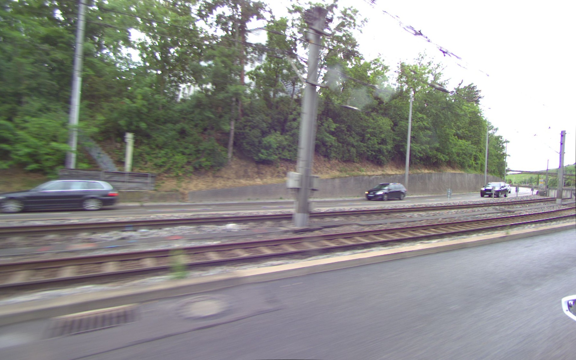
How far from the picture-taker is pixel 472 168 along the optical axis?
53.5m

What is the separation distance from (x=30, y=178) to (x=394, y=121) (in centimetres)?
3828

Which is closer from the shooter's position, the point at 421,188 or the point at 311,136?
the point at 311,136

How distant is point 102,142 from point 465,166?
5463 cm

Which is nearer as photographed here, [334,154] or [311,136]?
[311,136]

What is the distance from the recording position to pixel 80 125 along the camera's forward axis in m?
16.5

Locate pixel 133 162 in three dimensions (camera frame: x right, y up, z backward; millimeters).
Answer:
(-9872, 1198, -18663)

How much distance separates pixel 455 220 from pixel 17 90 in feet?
75.7

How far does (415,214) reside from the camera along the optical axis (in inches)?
533

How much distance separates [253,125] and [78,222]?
16158 mm

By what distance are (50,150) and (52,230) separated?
11703 mm

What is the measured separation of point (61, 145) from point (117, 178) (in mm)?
4157

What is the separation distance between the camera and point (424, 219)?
1242 centimetres

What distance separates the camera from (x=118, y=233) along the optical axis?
763 cm

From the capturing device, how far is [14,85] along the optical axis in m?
15.9

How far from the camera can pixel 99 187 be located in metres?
13.6

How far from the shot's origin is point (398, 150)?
3737cm

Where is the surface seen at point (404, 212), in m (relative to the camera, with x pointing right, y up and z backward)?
(5.28, -1.35, -13.64)

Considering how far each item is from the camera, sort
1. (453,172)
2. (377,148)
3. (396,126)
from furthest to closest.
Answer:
(453,172) > (396,126) > (377,148)

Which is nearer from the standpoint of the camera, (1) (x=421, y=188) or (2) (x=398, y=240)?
(2) (x=398, y=240)

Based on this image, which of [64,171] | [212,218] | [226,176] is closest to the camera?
[212,218]

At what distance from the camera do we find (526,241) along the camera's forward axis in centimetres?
780

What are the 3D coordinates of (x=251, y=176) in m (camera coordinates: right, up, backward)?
(-2.88, 0.37, -22.08)
